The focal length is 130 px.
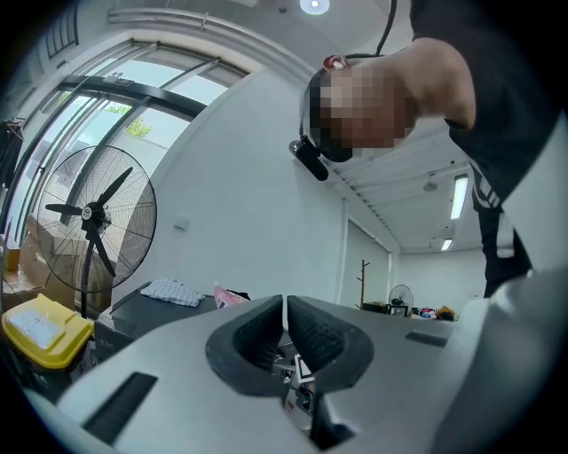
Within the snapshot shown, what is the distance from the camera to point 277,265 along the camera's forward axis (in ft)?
4.224

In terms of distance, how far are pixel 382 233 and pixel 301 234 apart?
281.3 cm

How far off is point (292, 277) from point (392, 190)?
220.2 cm

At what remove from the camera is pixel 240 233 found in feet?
3.697

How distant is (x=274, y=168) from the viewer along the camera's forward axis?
55.60 inches

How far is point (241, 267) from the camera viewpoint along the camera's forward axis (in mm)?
1092

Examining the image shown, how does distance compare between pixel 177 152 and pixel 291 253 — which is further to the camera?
pixel 291 253

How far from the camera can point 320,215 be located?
1745 millimetres

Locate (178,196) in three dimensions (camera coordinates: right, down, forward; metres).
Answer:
(-0.815, -0.243, 0.870)

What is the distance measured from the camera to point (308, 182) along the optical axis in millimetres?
1691

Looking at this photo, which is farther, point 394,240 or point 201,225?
point 394,240

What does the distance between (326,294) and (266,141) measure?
2.073 meters

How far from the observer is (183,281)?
819 mm

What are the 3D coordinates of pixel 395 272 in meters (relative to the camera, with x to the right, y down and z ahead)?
(3.963, 1.607, 3.828)

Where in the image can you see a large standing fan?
[90, 223]

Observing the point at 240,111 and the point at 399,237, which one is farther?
the point at 399,237

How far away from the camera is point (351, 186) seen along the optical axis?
7.137 ft

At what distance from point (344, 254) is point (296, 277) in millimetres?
950
